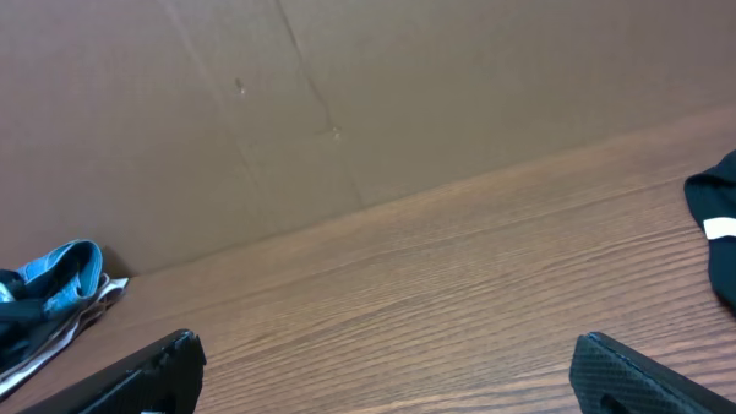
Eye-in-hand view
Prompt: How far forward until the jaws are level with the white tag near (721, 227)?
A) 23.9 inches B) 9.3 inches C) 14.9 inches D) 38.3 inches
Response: B)

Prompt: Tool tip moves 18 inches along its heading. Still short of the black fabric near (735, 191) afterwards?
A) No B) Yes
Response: A)

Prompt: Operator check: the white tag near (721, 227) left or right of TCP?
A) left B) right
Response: B)

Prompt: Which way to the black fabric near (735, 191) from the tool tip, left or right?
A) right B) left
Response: A)

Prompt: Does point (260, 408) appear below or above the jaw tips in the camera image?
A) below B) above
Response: A)

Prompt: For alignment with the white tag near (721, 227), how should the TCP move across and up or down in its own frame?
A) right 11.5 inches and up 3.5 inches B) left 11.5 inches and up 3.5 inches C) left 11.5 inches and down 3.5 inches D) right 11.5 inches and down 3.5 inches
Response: D)

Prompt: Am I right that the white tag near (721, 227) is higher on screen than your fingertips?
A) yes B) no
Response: A)

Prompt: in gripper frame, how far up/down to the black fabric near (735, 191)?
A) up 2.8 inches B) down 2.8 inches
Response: B)

